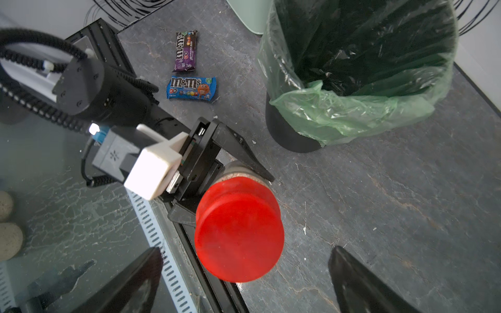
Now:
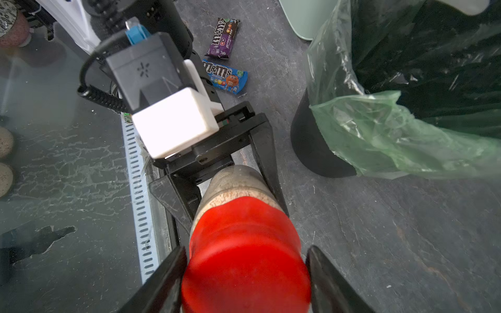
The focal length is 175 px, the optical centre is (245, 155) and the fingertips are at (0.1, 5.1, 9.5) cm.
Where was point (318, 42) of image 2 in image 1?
[262, 48]
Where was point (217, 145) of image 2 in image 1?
[196, 162]
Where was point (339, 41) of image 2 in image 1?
[274, 49]
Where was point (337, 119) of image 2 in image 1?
[289, 109]
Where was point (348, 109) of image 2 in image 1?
[294, 100]
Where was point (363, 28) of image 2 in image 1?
[297, 26]
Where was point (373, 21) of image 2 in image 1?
[303, 19]
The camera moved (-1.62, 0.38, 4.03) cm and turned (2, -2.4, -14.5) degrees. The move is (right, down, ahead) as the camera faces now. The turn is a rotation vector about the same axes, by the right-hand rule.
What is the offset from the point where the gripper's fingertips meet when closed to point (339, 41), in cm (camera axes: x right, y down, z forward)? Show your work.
Same point in image 1: (274, 49)
Lens distortion: small, but non-square pixels can throw off triangulation
Estimated depth ≈ 15.3 cm
Right of the camera ≈ 8.2 cm
Down from the camera ≈ -9.4 cm
Offset = (right, down, depth) − fingertips = (8.2, -9.4, 15.3) − (0.1, 5.1, 9.5) = (8.1, -14.5, 5.8) cm
Would the fingertips close on that exact spot? no
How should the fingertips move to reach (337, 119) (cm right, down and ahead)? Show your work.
Same point in image 1: (289, 109)
Lens distortion: small
With the camera's turn undone = (289, 109) rotated by (-2, 2.4, 14.5) degrees = (306, 128)
Disparity in x = 306 − 337 = -31 px
Pixels from centre = 306 − 245 = 61 px
Depth = (focal length × move right − pixels from centre × move ahead) ÷ disparity = (175 × (-1.62) − 61 × 4.03) ÷ (-31) = (-283.5 − 245.83) ÷ (-31) = -529.33 ÷ (-31) = 17.1 cm
Right of the camera ≈ 9.0 cm
Down from the camera ≈ -3.3 cm
Offset = (right, down, depth) − fingertips = (9.0, -3.3, 17.1) − (0.1, 5.1, 9.5) = (8.9, -8.4, 7.6) cm
Would the fingertips close on that exact spot? no
